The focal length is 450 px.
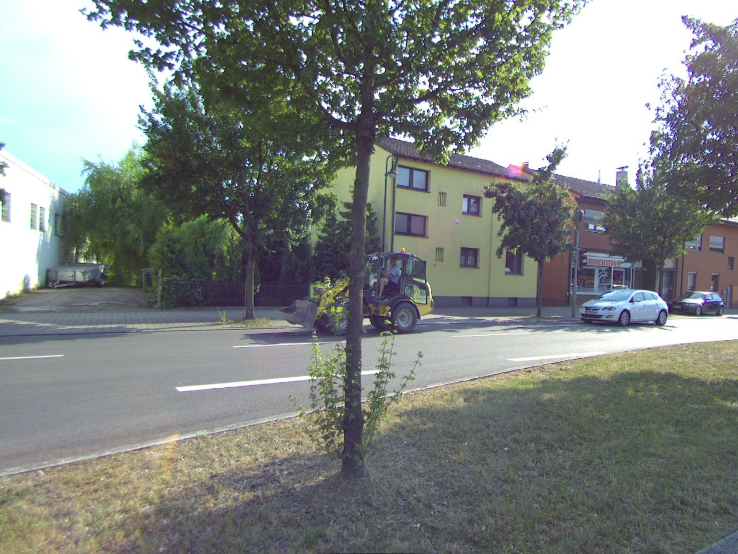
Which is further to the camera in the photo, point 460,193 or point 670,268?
point 670,268

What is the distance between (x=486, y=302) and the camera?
25312mm

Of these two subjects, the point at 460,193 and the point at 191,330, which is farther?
the point at 460,193

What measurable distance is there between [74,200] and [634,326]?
2567 cm

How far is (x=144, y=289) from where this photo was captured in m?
21.1

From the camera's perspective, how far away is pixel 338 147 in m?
3.22

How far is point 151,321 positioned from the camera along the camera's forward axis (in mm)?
13372

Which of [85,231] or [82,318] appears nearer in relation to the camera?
[82,318]

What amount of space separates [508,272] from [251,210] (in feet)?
54.6

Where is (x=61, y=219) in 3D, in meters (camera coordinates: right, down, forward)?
(-16.37, -2.97, 24.51)

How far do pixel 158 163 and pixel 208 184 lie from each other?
4.81ft

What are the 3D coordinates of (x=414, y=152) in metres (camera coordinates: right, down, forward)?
(0.34, -0.89, 3.36)

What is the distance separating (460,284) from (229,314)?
42.7 feet

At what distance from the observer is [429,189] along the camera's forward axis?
23098mm

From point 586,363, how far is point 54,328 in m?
12.1

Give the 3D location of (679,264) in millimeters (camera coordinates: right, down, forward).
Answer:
(24204, -964, 35033)

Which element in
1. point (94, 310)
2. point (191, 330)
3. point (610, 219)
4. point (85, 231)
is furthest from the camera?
point (610, 219)

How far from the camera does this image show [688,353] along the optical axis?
9.46 m

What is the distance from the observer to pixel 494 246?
70.5 ft

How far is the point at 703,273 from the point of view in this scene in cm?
3689

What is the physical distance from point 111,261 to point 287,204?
1510cm

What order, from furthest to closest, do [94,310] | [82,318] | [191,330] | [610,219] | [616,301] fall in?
1. [610,219]
2. [616,301]
3. [94,310]
4. [82,318]
5. [191,330]

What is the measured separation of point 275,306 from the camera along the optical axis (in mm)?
18612
